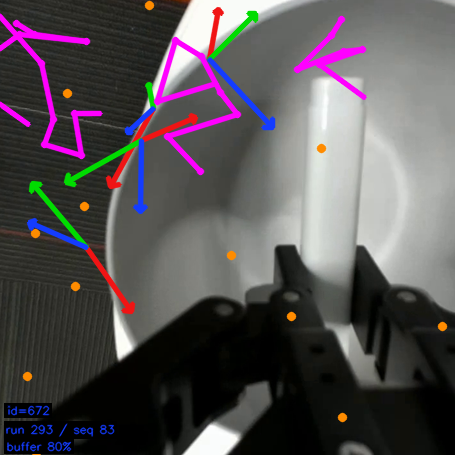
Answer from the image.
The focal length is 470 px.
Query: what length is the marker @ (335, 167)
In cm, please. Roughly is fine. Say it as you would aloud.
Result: Seven centimetres.
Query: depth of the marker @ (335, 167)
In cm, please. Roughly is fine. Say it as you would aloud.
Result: Fourteen centimetres.
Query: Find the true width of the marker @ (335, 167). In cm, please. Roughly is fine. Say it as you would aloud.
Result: Two centimetres.
